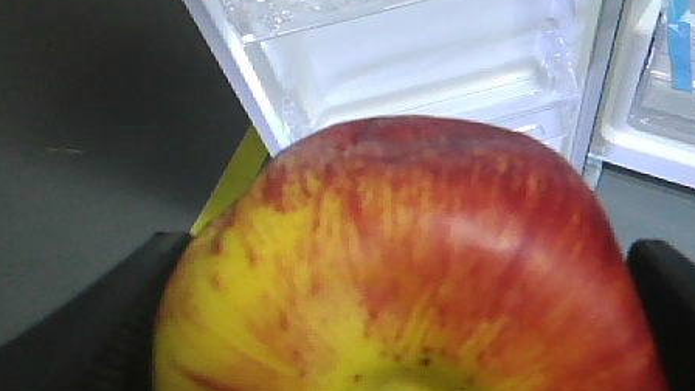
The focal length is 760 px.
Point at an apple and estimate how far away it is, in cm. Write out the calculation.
Pixel: (408, 320)
Edge pixels: (160, 307), (639, 307)
Apparent size = 639 - 160 = 479 px
Real size ≈ 6.2 cm
Distance = focal length · real size / apparent size = 760 · 6.2 / 479 = 9.8 cm
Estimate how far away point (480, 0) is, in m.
0.689
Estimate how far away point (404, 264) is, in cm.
9.0
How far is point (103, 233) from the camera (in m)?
1.245
